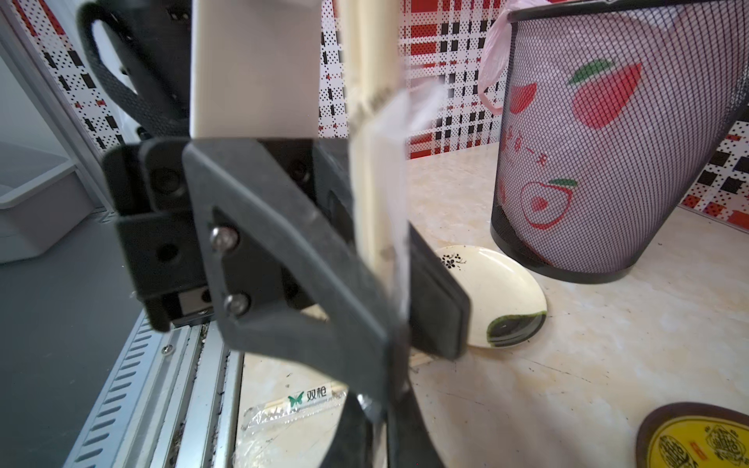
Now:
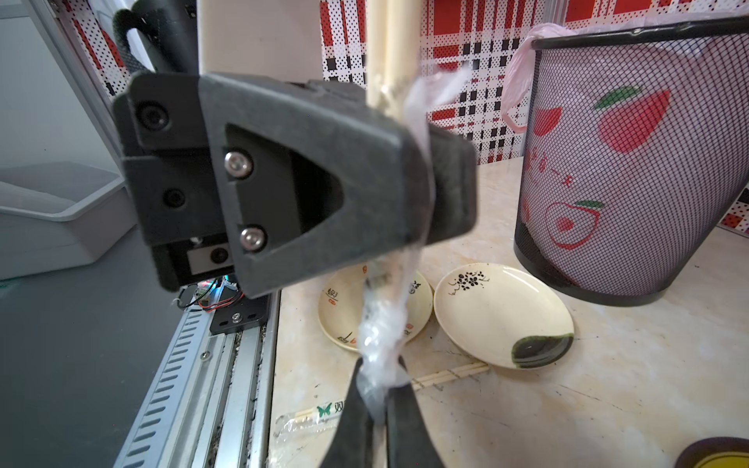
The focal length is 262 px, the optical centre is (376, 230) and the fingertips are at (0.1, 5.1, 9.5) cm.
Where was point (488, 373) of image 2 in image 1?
[464, 354]
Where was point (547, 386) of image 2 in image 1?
[521, 363]
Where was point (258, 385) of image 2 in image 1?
[225, 377]
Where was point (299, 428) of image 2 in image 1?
[269, 419]
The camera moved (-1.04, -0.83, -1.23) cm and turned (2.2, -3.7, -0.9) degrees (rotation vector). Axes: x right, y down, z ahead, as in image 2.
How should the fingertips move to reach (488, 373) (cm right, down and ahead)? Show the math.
Same point in image 1: (464, 354)
Lens distortion: small
Without the rotation = (464, 354) rotated by (-2.2, 3.7, 0.9) degrees = (483, 371)
Parallax in x = 483 − 488 = -5 px, too small to triangulate
Depth by eye ≈ 27.1 cm
Right of the camera ≈ 11.6 cm
Down from the camera ≈ 13.8 cm
From the fingertips = (right, down, depth) − fingertips = (11.6, 13.8, 27.1) − (0.1, 5.1, 9.5) = (11.5, 8.7, 17.6) cm
Between the fingers? no
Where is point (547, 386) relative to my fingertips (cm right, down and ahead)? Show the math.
Same point in image 1: (521, 363)
Lens distortion: small
Without the rotation = (521, 363) rotated by (-2.2, 3.7, 0.9) degrees = (545, 384)
Parallax in x = 545 − 547 = -2 px, too small to triangulate
Depth by eye ≈ 25.7 cm
Right of the camera ≈ 16.8 cm
Down from the camera ≈ 14.3 cm
From the fingertips = (right, down, depth) − fingertips = (16.8, 14.3, 25.7) − (0.1, 5.1, 9.5) = (16.7, 9.2, 16.2) cm
Between the fingers? no
